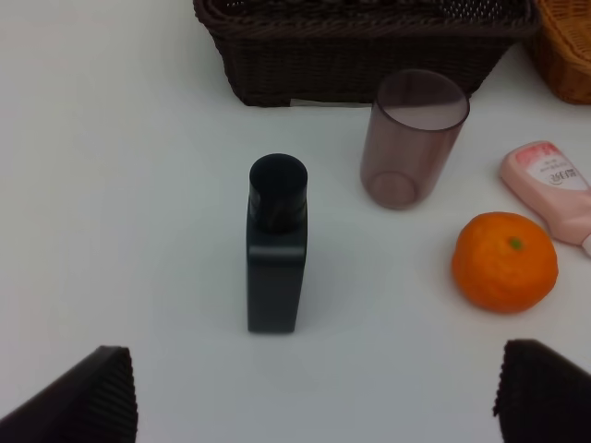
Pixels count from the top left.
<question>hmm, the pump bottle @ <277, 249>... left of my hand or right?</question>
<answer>left</answer>
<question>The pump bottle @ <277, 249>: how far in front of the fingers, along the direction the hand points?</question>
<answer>0.166 m</answer>
